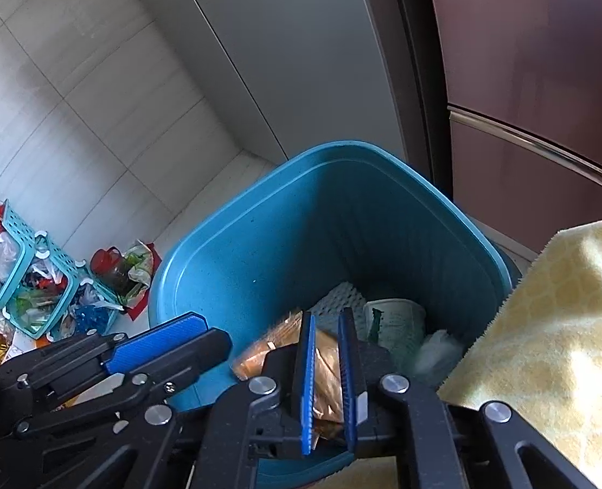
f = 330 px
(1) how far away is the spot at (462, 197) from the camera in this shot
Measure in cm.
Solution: 70.9
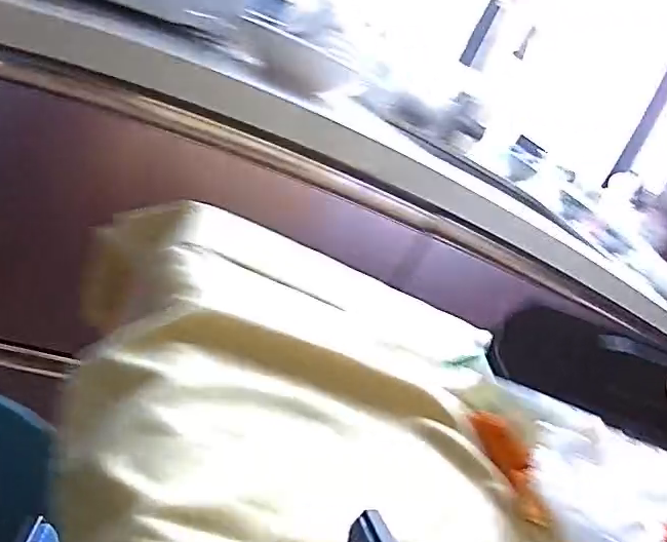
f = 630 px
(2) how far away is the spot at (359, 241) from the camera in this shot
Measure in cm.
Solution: 74.4
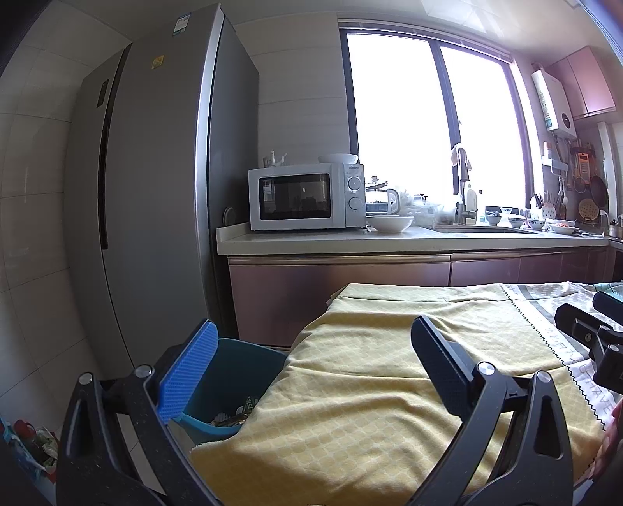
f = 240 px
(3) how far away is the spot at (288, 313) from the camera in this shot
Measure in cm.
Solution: 75.2
